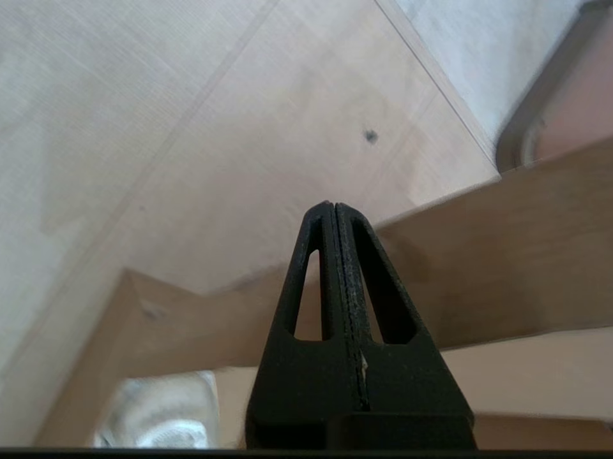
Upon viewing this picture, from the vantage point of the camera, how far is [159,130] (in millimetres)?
358

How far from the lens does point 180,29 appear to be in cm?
35.1

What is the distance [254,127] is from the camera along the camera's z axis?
0.401 m

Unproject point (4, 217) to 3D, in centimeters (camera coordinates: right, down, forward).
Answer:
(-23.4, -1.0, 31.1)

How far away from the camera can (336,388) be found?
73 millimetres

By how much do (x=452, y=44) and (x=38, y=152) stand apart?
45.3 cm

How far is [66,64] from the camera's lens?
0.314 m

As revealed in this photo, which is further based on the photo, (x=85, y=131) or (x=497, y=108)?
(x=497, y=108)

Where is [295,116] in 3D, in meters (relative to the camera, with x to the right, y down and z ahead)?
(-0.012, -0.115, 0.421)

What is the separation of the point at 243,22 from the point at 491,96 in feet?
1.138

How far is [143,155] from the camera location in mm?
355

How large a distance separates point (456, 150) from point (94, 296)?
46.2cm

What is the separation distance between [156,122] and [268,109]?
0.353 ft

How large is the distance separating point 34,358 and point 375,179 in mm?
385

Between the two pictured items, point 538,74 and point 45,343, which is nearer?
point 45,343

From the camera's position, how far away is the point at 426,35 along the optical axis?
0.476m

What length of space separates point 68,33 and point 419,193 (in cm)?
40.4

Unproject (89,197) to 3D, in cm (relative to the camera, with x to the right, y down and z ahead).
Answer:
(-18.2, -2.7, 34.0)

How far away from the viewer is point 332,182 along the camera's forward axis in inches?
18.13

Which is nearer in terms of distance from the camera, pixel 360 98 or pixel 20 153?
pixel 20 153

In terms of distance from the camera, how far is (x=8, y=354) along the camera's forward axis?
1.082 ft
